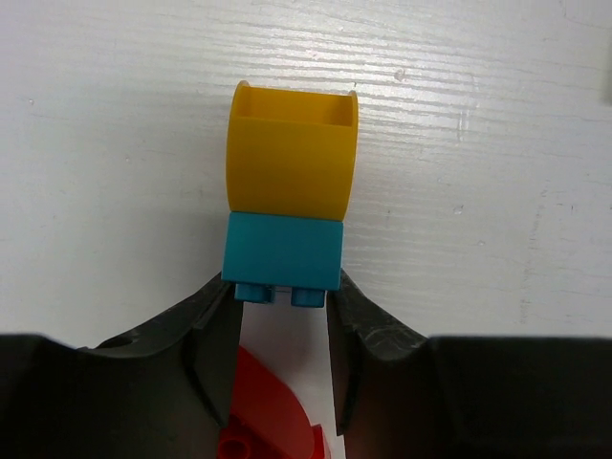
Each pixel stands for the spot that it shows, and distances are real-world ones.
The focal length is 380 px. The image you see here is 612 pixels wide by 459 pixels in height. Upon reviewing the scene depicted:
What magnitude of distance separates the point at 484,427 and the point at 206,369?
0.224 ft

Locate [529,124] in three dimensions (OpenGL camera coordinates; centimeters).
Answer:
(9.4, 4.4, -15.2)

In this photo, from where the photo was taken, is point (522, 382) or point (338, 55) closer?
point (522, 382)

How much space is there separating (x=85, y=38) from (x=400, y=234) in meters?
0.15

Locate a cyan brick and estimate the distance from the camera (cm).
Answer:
(283, 251), 10.6 cm

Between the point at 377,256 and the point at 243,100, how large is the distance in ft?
0.31

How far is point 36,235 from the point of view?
0.534 feet

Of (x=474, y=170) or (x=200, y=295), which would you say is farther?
(x=474, y=170)

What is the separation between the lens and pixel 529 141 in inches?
6.04

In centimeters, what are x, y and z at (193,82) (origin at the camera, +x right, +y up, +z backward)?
(-4.1, 5.9, -14.6)

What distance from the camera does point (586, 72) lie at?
5.75 inches

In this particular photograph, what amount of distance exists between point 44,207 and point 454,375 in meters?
0.18

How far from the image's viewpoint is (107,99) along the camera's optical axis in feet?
0.48

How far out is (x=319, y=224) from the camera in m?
0.11

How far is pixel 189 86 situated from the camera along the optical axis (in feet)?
0.48

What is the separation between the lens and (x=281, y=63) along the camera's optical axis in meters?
0.14

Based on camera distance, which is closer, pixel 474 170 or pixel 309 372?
pixel 474 170

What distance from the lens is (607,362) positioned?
0.03 metres
